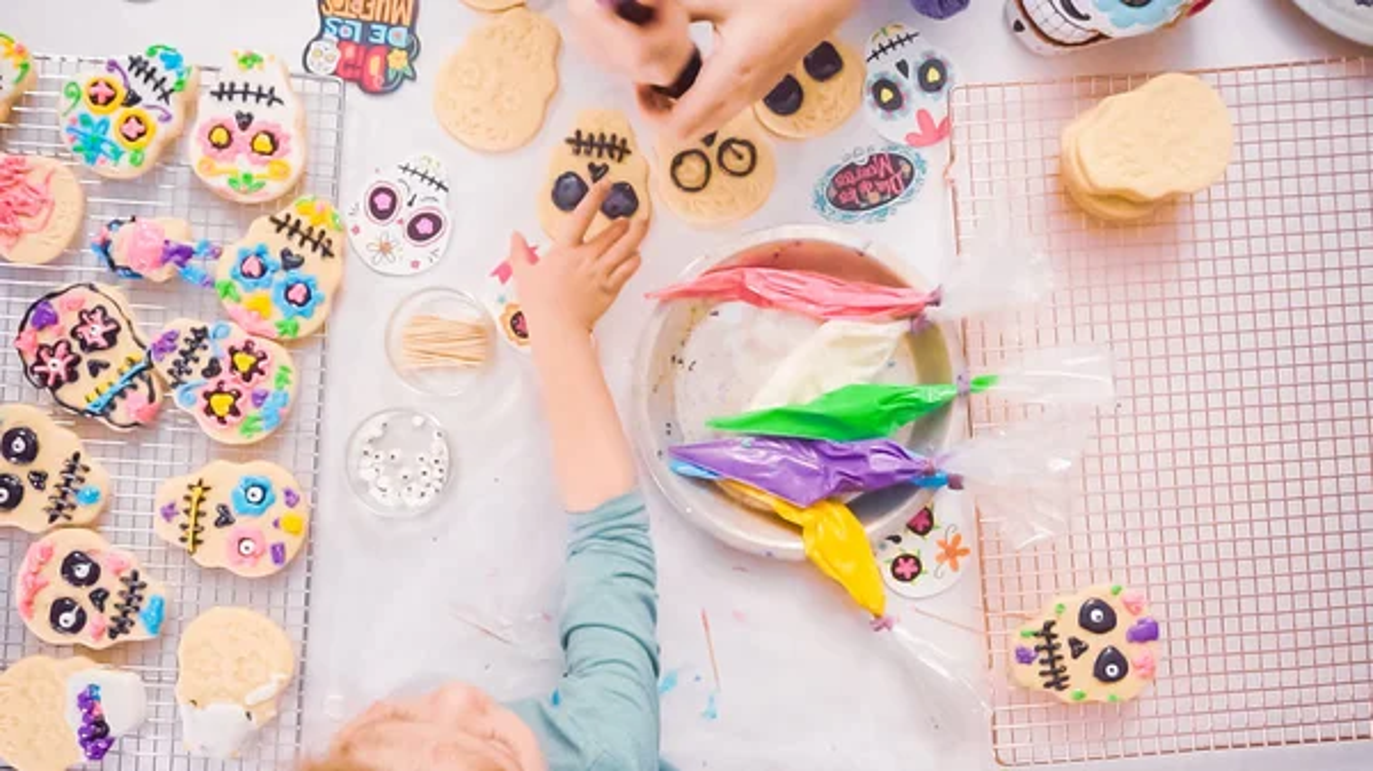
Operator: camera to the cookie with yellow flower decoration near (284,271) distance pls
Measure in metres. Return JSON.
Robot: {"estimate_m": 1.20}
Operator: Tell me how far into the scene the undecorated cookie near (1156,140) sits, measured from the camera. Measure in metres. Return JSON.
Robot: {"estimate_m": 1.17}
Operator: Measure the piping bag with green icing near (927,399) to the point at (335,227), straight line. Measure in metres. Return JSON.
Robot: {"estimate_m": 0.40}
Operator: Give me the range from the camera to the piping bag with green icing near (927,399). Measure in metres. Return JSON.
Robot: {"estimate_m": 1.19}
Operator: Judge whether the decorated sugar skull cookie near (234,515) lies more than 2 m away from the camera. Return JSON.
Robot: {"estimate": false}
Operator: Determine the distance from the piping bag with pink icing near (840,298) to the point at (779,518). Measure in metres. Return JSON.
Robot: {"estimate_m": 0.15}
